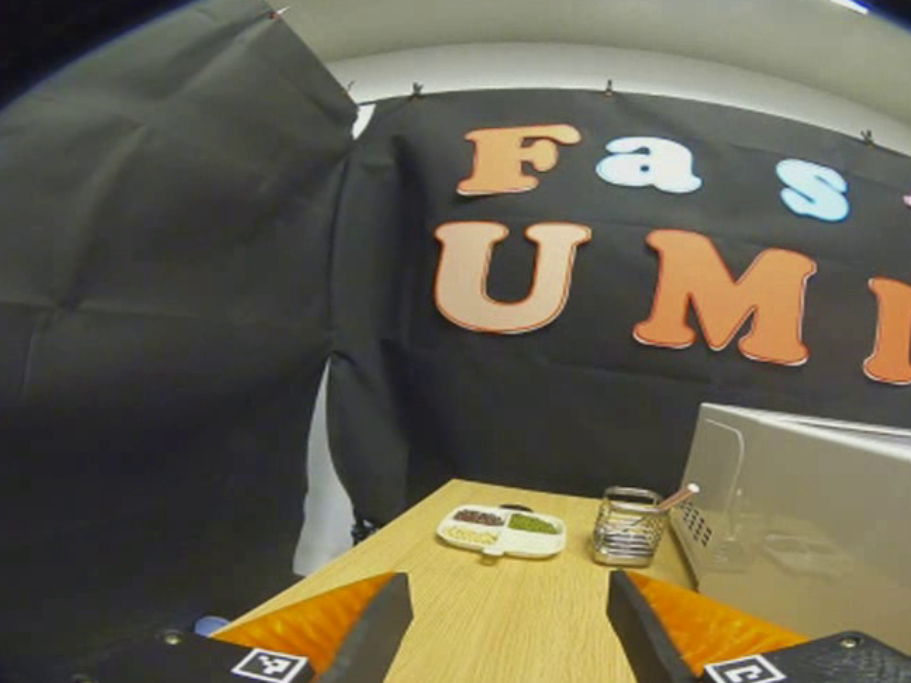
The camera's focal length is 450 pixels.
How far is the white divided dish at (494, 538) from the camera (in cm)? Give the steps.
Physical size ≈ 16.2 cm
Opposite edges: (439, 524), (565, 542)
Size in the image = √((565 − 439)² + (542 − 524)²) = 127 px
Depth = focal length × physical size ÷ size in the image = 450 × 16.2 ÷ 127 = 57.4 cm
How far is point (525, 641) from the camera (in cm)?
32.3
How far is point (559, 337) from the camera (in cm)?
88.7
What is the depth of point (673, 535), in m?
0.64
